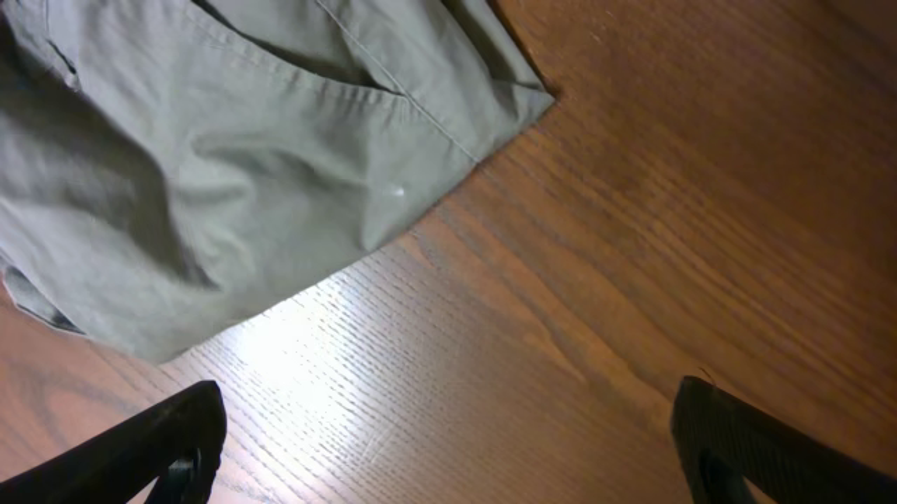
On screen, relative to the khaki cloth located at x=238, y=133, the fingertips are lower.
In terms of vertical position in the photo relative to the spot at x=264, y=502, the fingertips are further up.
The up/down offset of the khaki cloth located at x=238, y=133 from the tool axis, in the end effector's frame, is 2.7cm up.
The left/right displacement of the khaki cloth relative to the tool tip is 11.2cm left.
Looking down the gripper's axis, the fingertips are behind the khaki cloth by 17.5cm.
